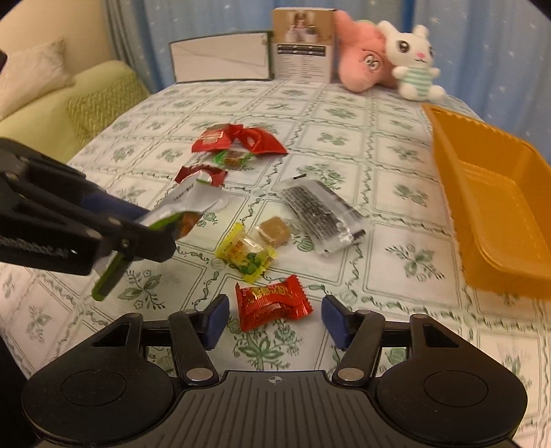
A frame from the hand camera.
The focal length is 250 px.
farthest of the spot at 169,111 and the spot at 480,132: spot at 169,111
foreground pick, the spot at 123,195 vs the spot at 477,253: spot at 477,253
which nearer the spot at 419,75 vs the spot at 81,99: spot at 419,75
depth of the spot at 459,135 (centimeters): 27
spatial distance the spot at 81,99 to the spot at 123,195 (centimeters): 110
